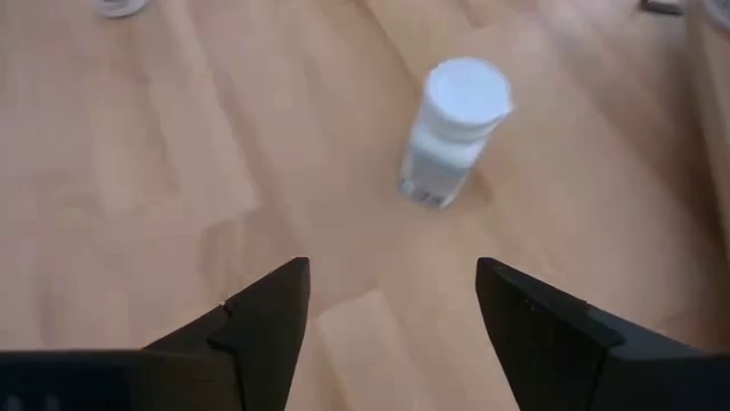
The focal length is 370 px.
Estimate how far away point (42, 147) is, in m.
0.255
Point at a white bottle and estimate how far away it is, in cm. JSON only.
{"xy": [468, 101], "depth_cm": 16.9}
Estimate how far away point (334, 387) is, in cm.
19.6
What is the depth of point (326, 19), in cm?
30.4
